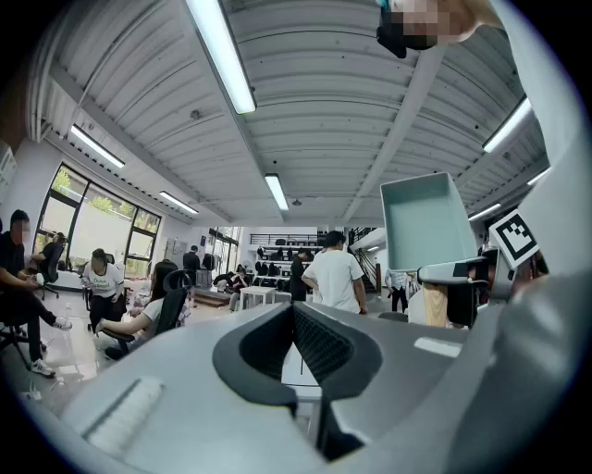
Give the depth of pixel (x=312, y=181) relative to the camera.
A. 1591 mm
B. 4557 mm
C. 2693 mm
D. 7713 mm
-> C
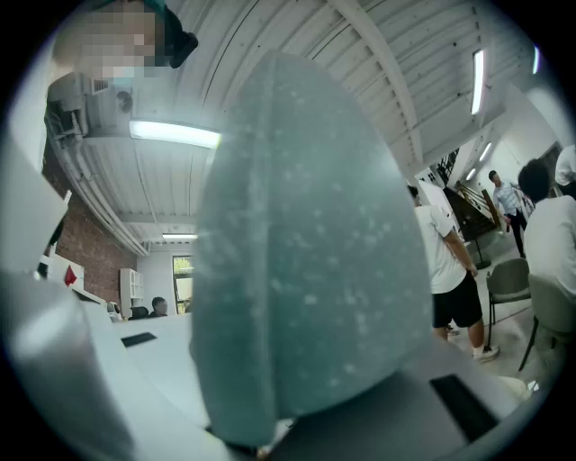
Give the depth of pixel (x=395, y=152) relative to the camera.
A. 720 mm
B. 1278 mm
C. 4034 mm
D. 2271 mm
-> D
